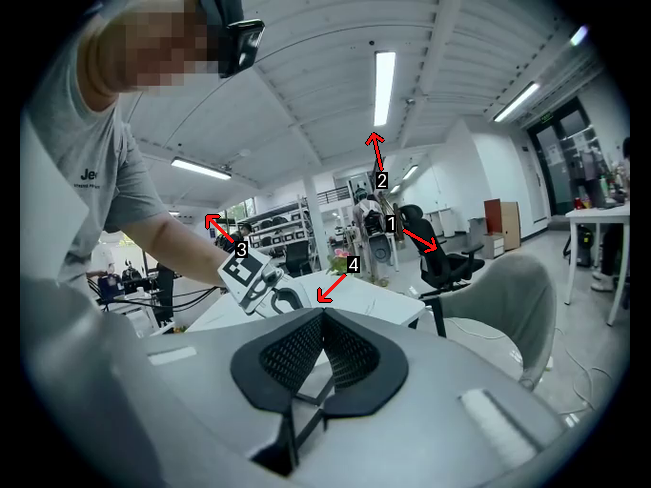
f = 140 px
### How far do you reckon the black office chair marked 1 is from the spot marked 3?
6.4 m

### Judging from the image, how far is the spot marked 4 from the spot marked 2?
3.4 m

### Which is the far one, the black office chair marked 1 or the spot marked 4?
the black office chair marked 1

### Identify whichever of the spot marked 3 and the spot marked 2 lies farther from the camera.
the spot marked 3

